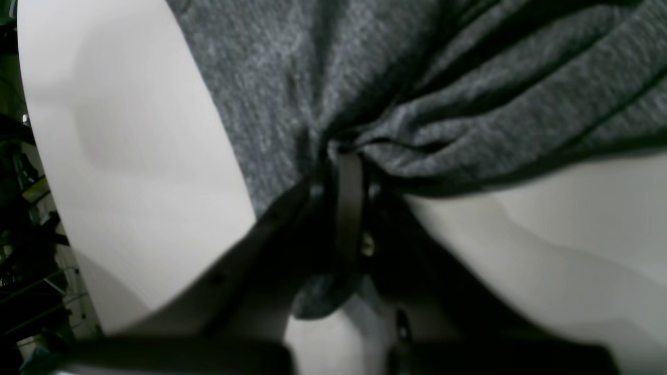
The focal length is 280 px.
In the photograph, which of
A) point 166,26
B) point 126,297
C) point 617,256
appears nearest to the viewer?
point 617,256

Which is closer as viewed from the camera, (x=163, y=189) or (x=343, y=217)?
(x=343, y=217)

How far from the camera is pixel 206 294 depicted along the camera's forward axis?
0.196 ft

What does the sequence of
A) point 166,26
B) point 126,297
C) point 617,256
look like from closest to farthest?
1. point 617,256
2. point 166,26
3. point 126,297

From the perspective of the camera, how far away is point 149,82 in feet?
0.539

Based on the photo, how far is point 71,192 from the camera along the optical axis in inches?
9.36

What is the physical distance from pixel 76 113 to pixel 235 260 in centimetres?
24.3

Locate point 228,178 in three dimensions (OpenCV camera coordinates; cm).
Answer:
(-5.6, -0.6, 14.3)

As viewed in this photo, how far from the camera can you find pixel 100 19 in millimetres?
180

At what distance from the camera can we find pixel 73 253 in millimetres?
244

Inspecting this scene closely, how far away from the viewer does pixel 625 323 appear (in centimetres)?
7.8

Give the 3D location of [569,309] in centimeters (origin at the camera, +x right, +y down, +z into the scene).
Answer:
(6.9, 3.5, 8.4)

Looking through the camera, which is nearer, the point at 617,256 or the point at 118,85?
the point at 617,256

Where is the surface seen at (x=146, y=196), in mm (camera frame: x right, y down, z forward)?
(-127, 4, 186)

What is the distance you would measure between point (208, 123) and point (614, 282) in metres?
0.169

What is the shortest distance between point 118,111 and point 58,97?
3.67 inches

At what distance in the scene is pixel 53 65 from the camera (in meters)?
0.222

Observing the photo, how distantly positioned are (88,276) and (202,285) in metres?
0.262

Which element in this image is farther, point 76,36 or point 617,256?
point 76,36

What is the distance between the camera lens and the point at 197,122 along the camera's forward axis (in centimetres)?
14.9

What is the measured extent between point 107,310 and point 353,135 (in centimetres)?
26.7

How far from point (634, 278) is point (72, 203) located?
1.142 ft

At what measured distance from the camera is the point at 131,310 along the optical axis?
22.1 cm
